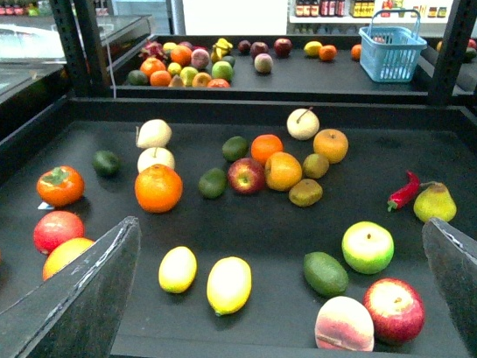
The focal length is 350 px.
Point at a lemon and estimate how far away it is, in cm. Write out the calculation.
Location: (178, 265)
Opposite edges: (177, 247), (177, 292)
Apparent span = 292 − 247 = 45 px
Actual span ≈ 7.3 cm
Depth = focal length × actual span / apparent span = 350 × 7.3 / 45 = 56.8 cm
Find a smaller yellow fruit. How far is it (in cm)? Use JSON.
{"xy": [312, 49], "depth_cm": 150.3}
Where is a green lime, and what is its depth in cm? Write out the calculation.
Location: (325, 274)
Opposite edges: (305, 255), (343, 292)
Apparent span = √((343 − 305)² + (292 − 255)²) = 53 px
Actual span ≈ 8.1 cm
Depth = focal length × actual span / apparent span = 350 × 8.1 / 53 = 53.5 cm
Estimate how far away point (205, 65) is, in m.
1.44
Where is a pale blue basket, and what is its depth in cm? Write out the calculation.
Location: (391, 49)
Opposite edges: (361, 46), (425, 46)
Apparent span = 425 − 361 = 64 px
Actual span ≈ 23.0 cm
Depth = focal length × actual span / apparent span = 350 × 23.0 / 64 = 125.8 cm
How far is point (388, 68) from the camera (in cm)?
124.2
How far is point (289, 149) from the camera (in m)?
0.92
